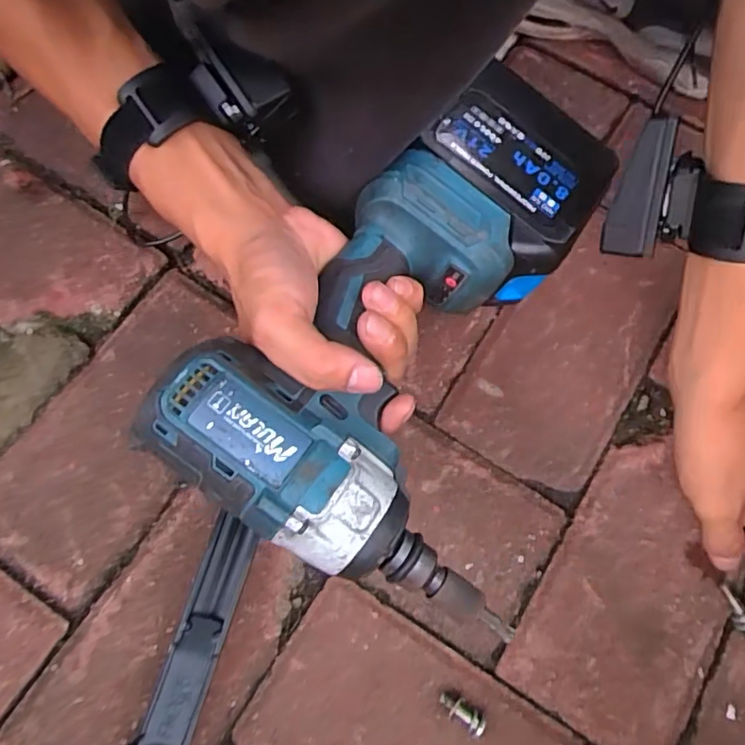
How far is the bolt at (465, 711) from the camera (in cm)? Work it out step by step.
Endpoints: (440, 693), (485, 729)
Real span ≈ 3.4 cm
Apparent span = √((485 - 440)² + (729 - 693)²) = 58 px
Focal length ≈ 600 px
Depth = focal length · real span / apparent span = 600 · 3.4 / 58 = 35.2 cm
